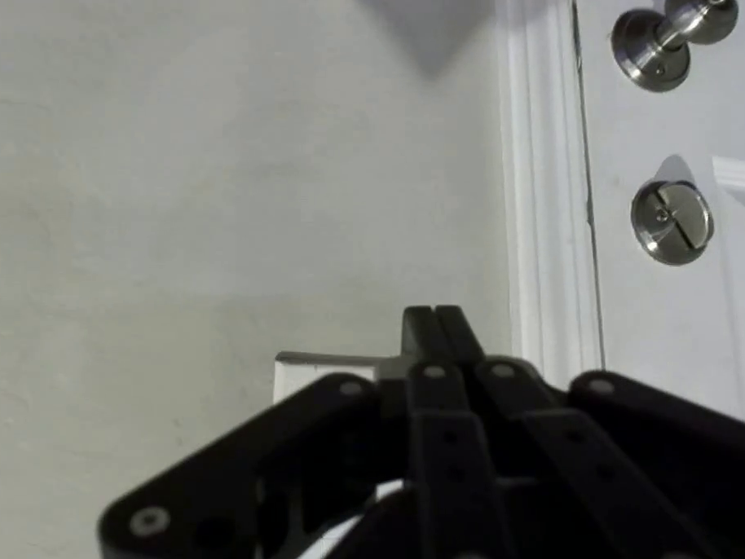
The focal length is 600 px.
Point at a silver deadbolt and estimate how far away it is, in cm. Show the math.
Pixel: (672, 221)
Edge pixels: (653, 182), (692, 260)
Size in the image = √((692 - 653)² + (260 - 182)²) = 87 px
Real size ≈ 6.2 cm
Depth = focal length × real size / size in the image = 600 × 6.2 / 87 = 42.8 cm
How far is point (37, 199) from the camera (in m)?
0.321
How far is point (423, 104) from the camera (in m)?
0.393
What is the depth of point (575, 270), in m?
0.395
